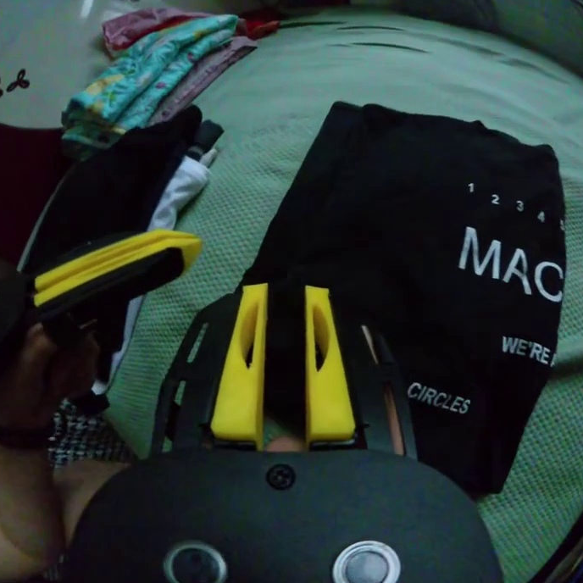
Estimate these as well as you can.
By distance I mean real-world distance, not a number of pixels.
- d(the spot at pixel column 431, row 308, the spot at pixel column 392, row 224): 7.2cm
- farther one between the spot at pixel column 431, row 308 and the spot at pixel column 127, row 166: the spot at pixel column 127, row 166
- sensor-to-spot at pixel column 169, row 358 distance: 22.4cm
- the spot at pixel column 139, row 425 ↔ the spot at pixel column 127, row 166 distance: 31.5cm
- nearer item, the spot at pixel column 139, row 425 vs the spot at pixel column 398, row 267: the spot at pixel column 398, row 267
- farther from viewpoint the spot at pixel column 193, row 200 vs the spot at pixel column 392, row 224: the spot at pixel column 193, row 200
